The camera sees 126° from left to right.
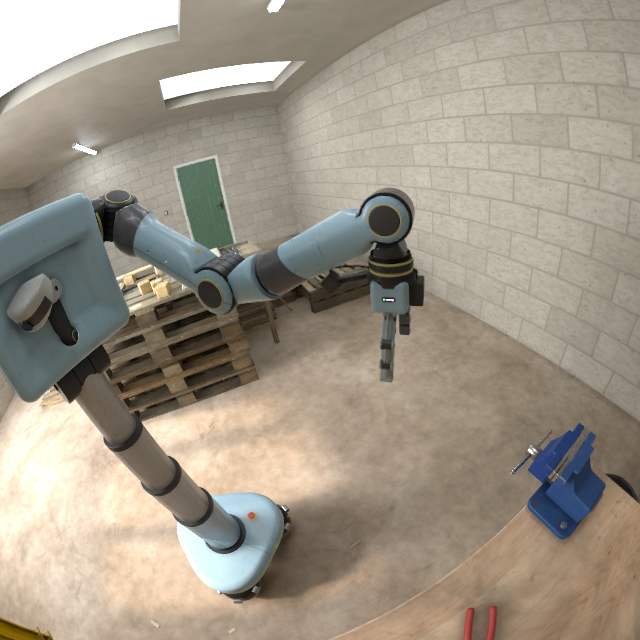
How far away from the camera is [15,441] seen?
1.639 metres

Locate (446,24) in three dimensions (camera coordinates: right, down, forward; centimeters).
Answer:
(101.9, -237.9, 131.1)

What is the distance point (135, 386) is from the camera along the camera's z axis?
5.975ft

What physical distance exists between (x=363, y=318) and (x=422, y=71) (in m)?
2.452

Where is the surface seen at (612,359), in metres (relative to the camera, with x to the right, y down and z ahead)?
(1.996, 0.269, 1.260)

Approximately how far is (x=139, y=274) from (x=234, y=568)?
578.2 cm

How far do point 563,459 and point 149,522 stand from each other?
188.4 cm

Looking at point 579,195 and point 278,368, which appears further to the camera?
point 278,368

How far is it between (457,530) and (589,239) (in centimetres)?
186.1

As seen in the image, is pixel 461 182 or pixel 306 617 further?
pixel 461 182

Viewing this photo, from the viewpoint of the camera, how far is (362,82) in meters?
2.544

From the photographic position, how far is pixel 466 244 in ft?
7.607

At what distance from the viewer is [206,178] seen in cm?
495.0

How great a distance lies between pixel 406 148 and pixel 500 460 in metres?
2.784

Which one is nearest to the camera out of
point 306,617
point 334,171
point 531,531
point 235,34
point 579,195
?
point 531,531

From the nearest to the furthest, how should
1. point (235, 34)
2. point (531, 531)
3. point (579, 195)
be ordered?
point (531, 531) → point (579, 195) → point (235, 34)

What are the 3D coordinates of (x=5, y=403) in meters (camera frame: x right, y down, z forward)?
(-4.104, 1.090, 2.079)

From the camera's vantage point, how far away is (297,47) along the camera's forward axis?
217.1cm

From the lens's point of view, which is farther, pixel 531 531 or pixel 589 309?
pixel 589 309

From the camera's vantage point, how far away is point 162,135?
13.742 feet

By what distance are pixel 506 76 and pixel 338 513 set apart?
2.918 meters

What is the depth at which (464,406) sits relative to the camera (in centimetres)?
167.2

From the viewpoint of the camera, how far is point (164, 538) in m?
1.113
